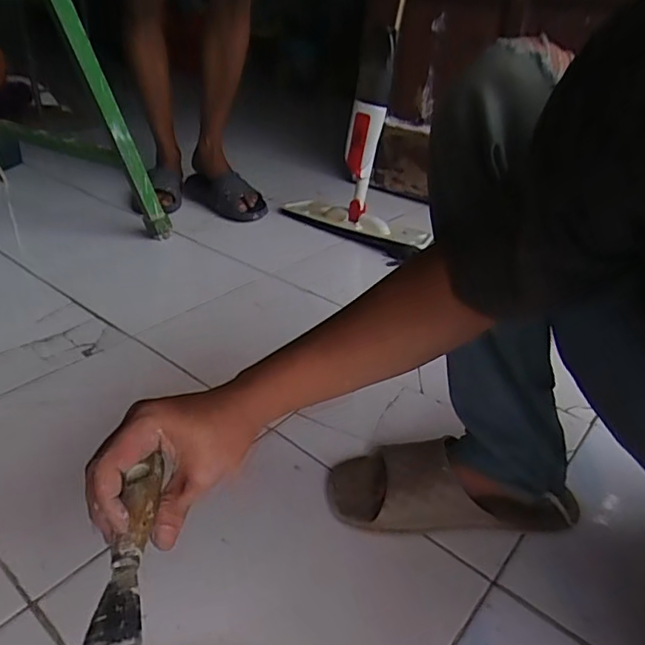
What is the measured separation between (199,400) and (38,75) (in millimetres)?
1954

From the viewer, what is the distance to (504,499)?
1.866 ft

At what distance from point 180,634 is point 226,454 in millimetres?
204

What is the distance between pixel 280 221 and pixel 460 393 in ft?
2.644

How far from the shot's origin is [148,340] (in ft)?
2.716

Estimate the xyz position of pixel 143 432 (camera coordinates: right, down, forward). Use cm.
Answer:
(-11.4, 7.0, 34.5)

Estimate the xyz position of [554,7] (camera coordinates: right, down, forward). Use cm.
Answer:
(52.1, -70.7, 122.1)

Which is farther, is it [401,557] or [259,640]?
[401,557]

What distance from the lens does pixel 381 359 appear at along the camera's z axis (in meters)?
0.425

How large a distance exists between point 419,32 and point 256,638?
1418mm

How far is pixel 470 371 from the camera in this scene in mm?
541

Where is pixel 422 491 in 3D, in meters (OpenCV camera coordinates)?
(0.099, 0.167, 0.536)

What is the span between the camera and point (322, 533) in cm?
56.5

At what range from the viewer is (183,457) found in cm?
35.6

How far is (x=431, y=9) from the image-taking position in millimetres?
1396

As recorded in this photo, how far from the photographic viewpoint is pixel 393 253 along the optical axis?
1.138 meters

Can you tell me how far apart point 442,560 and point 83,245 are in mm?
946

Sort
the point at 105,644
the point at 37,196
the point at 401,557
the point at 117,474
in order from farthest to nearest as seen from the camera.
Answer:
the point at 37,196 → the point at 401,557 → the point at 117,474 → the point at 105,644

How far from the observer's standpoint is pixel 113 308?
3.727ft

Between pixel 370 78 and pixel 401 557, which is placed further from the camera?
pixel 370 78

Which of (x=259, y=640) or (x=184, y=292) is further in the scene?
(x=184, y=292)

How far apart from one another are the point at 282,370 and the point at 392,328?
9.2 cm

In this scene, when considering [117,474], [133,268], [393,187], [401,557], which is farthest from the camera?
[393,187]
